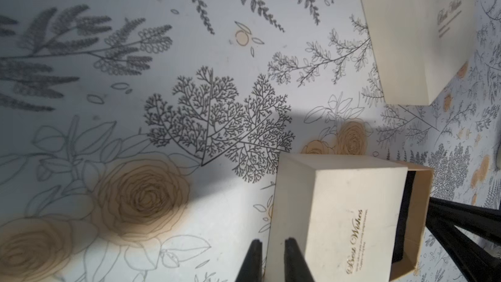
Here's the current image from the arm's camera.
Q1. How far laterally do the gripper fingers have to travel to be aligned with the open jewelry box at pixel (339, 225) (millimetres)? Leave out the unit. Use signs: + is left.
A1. -41

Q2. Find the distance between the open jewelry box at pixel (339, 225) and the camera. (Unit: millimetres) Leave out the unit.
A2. 120

